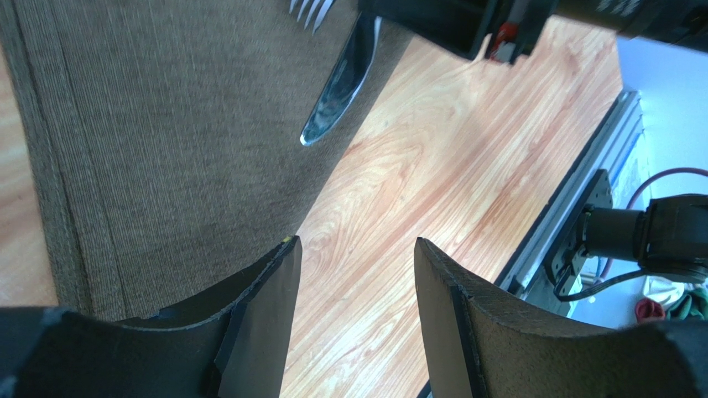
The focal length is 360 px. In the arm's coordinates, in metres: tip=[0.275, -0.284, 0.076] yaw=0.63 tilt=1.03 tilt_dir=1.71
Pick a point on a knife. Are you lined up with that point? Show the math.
Knife: pixel (352, 67)
Spot straight below the gripper: (283, 233)
Gap right in the image ≈ 0.041 m
Gap up in the image ≈ 0.101 m
Image right, in the arm's axes = (cos(yaw), sin(yaw)) = (cos(0.63), sin(0.63)) = (0.808, 0.589)
Image up, in the arm's axes = (-sin(yaw), cos(yaw)) = (-0.589, 0.808)
Move = gap right × image right + gap up × image up = 0.041 × (0.808, 0.589) + 0.101 × (-0.589, 0.808) = (-0.026, 0.106) m
New position = tip + move = (0.275, -0.284) + (-0.026, 0.106) = (0.249, -0.178) m
Length of the move = √((-0.026)² + 0.106²) = 0.109 m
Lined up (within 0.02 m)? 0.109 ≥ 0.02, so no
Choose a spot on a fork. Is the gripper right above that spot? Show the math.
Fork: pixel (316, 24)
Spot straight below the gripper: (283, 233)
Gap right in the image ≈ 0.016 m
Gap up in the image ≈ 0.120 m
Image right, in the arm's axes = (cos(yaw), sin(yaw)) = (cos(0.63), sin(0.63)) = (0.808, 0.589)
Image up, in the arm's axes = (-sin(yaw), cos(yaw)) = (-0.589, 0.808)
Move = gap right × image right + gap up × image up = 0.016 × (0.808, 0.589) + 0.120 × (-0.589, 0.808) = (-0.058, 0.106) m
New position = tip + move = (0.275, -0.284) + (-0.058, 0.106) = (0.217, -0.178) m
Length of the move = √((-0.058)² + 0.106²) = 0.121 m
Lined up (within 0.02 m)? 0.121 ≥ 0.02, so no
